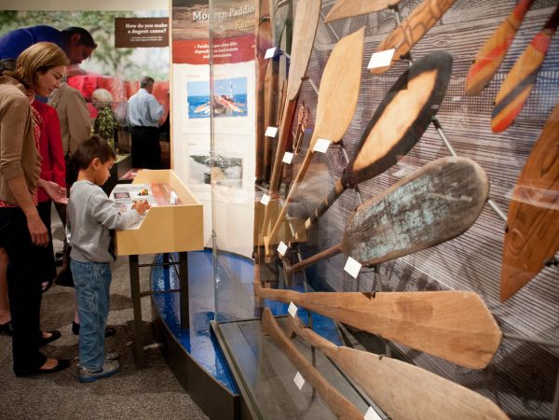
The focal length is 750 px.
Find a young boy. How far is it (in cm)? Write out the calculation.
Location: (94, 251)
Opposite edges: (92, 380), (94, 135)
Size in pixels = sqrt((94 - 92)^2 + (380 - 135)^2) = 245 px
Real size: about 116.6 cm
Distance from the camera = focal length * real size / size in pixels = 750 * 116.6 / 245 = 356.9 cm
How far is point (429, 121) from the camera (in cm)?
204.3
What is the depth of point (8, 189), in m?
3.41
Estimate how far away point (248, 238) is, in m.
3.65
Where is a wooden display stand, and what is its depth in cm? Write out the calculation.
Location: (163, 241)
Opposite edges: (141, 366), (174, 174)
Size in pixels = sqrt((174 - 141)^2 + (366 - 174)^2) = 195 px
Real size: about 97.5 cm
Distance from the camera = focal length * real size / size in pixels = 750 * 97.5 / 195 = 375.0 cm
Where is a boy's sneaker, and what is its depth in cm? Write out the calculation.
Location: (100, 373)
Opposite edges: (78, 378), (118, 366)
Size in pixels = sqrt((118 - 78)^2 + (378 - 366)^2) = 42 px
Real size: about 21.4 cm
Distance from the camera = focal length * real size / size in pixels = 750 * 21.4 / 42 = 382.1 cm
